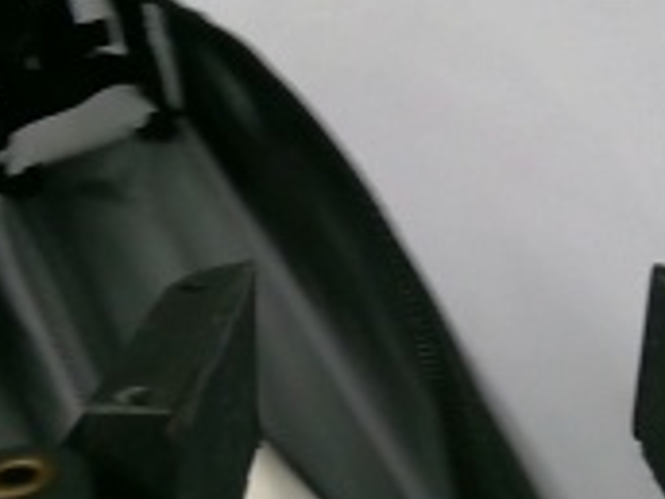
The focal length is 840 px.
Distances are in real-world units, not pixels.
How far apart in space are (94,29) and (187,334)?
160mm

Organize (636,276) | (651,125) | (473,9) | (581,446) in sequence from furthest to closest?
1. (473,9)
2. (651,125)
3. (636,276)
4. (581,446)

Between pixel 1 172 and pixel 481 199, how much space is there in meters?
0.134

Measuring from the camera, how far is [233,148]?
0.236 meters

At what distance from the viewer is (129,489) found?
0.070 metres

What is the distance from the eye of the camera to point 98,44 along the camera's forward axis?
0.225 meters

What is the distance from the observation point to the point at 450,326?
0.215 meters

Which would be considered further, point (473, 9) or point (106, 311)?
point (473, 9)

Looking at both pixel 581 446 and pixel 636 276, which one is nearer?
pixel 581 446

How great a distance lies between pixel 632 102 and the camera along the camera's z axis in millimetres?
250

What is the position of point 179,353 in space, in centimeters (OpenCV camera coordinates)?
(-1.4, 1.0, 8.0)

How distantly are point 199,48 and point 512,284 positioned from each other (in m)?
0.104

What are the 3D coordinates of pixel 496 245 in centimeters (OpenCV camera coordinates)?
(4.5, -0.1, 22.7)

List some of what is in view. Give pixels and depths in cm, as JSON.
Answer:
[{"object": "pouch", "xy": [52, 245], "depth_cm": 23.3}]

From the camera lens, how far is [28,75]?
220 millimetres

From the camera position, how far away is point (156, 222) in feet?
0.772

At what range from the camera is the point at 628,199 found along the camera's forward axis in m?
0.232

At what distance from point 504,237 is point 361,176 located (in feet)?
0.146
